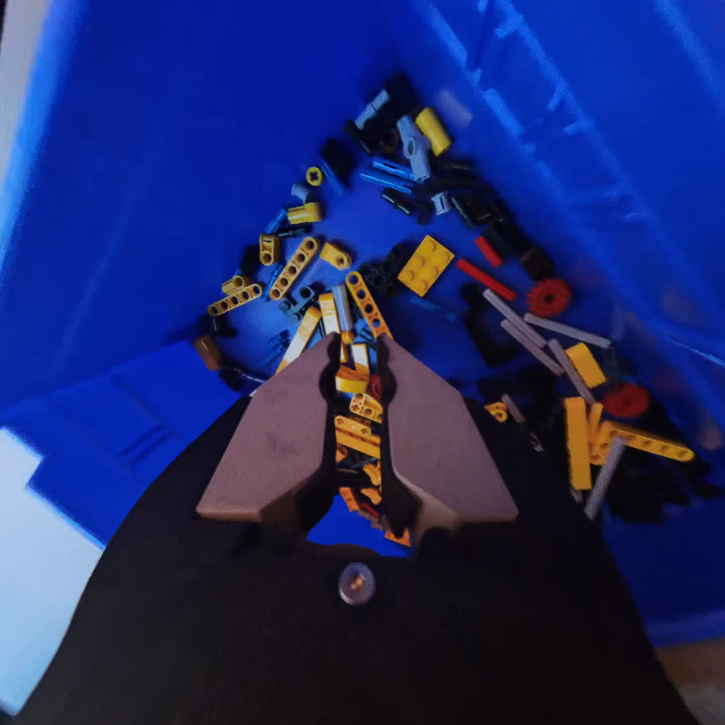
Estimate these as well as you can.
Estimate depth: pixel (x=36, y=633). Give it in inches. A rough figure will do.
22 in
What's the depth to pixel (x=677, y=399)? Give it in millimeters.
128 mm
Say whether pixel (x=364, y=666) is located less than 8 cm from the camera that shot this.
yes
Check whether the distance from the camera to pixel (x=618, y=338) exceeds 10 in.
no
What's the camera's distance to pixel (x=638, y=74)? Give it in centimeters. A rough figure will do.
5 cm
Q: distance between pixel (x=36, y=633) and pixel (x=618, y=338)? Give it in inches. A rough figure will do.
38 in
